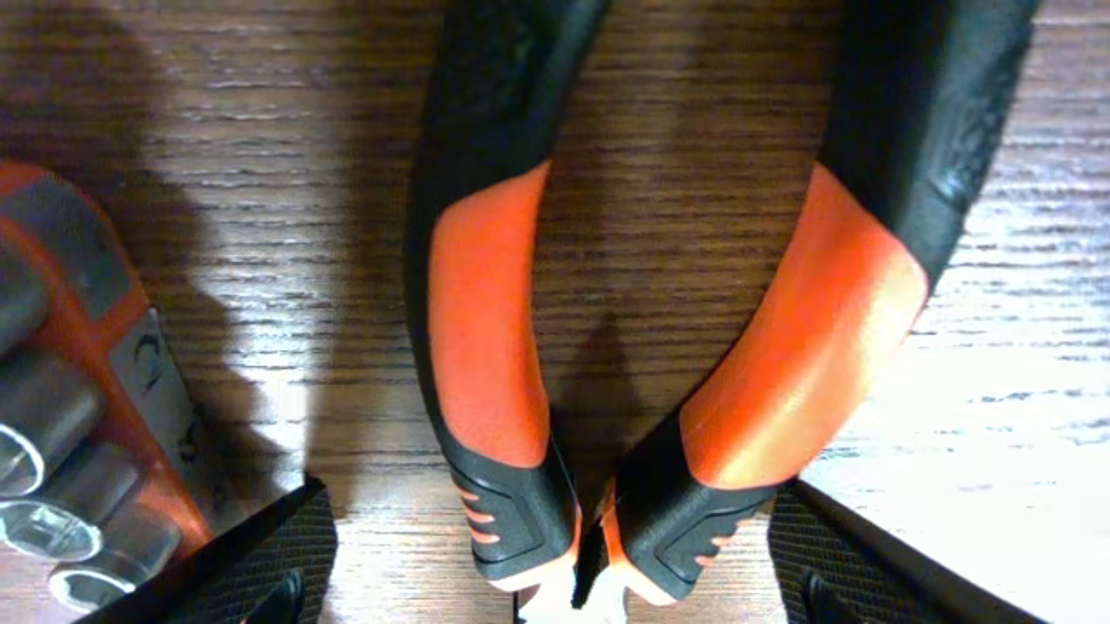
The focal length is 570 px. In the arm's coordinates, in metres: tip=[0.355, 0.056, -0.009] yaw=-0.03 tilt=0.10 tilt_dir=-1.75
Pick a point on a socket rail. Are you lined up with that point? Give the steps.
Socket rail: at (70, 434)
Spot straight below the gripper: (549, 512)
Error right in the image ~ -0.056 m
Error up in the image ~ 0.032 m
Image right, in the arm's axes = (cos(yaw), sin(yaw)) = (cos(-0.03), sin(-0.03)) = (1.000, -0.030)
Image up, in the arm's axes = (-sin(yaw), cos(yaw)) = (0.030, 1.000)
Move = error right * image right + error up * image up = -0.056 * (1.000, -0.030) + 0.032 * (0.030, 1.000) = (-0.055, 0.034) m
Goal = tip + move = (0.355, 0.056) + (-0.055, 0.034) = (0.300, 0.090) m
Length of the move = sqrt((-0.055)**2 + 0.034**2) = 0.065 m
Lined up (within 0.02 m)? 0.065 >= 0.02, so no
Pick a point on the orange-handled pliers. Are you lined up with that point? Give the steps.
Orange-handled pliers: at (495, 347)
Spot straight below the gripper: (549, 512)
Error right in the image ~ -0.005 m
Error up in the image ~ 0.046 m
Image right, in the arm's axes = (cos(yaw), sin(yaw)) = (cos(-0.03), sin(-0.03)) = (1.000, -0.030)
Image up, in the arm's axes = (-sin(yaw), cos(yaw)) = (0.030, 1.000)
Move = error right * image right + error up * image up = -0.005 * (1.000, -0.030) + 0.046 * (0.030, 1.000) = (-0.004, 0.046) m
Goal = tip + move = (0.355, 0.056) + (-0.004, 0.046) = (0.351, 0.102) m
Length of the move = sqrt((-0.004)**2 + 0.046**2) = 0.046 m
Lined up (within 0.02 m)? 0.046 >= 0.02, so no
